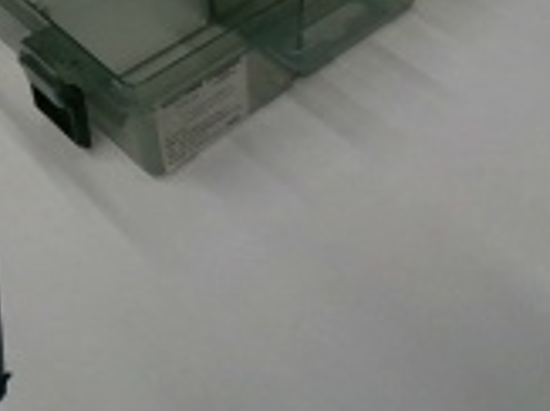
What's the depth of the spot at pixel (92, 48) in this frame (metres)? -> ~0.242 meters
Which is nearer in depth, the spot at pixel (423, 372) or the spot at pixel (261, 58)? -> The spot at pixel (423, 372)
How far is the spot at pixel (180, 200) from me, looking through this camera (metres)? -> ~0.227 meters
What depth would a depth sensor at the camera report for the spot at pixel (369, 291) (metres)? -> ~0.206 meters
The spot at pixel (423, 372) and the spot at pixel (261, 58): distance (metres)? -> ~0.105 meters
Please tell me the depth of the spot at pixel (474, 89) as seen from the camera. Use metres. -> ~0.255 meters
